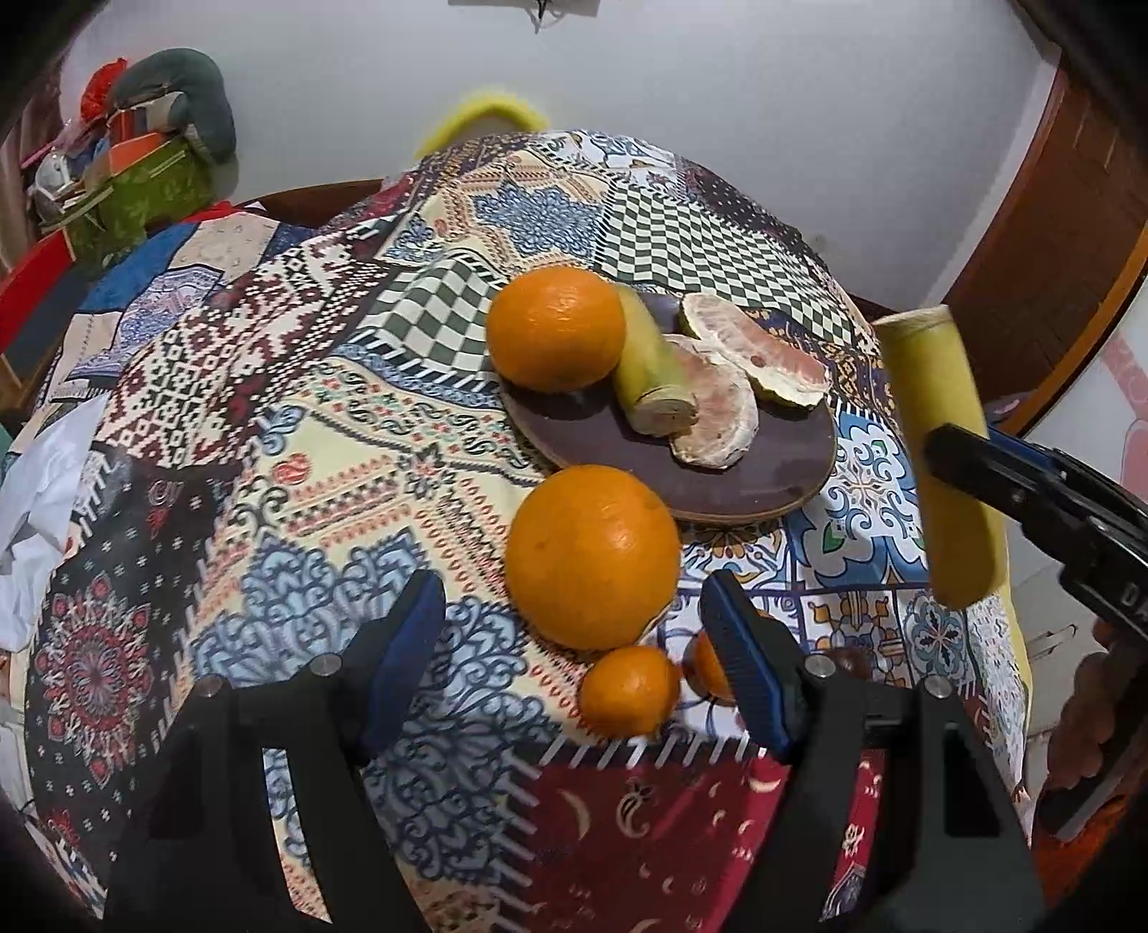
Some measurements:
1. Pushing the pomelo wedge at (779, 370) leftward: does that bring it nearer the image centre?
yes
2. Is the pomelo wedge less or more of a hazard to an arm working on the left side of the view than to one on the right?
less
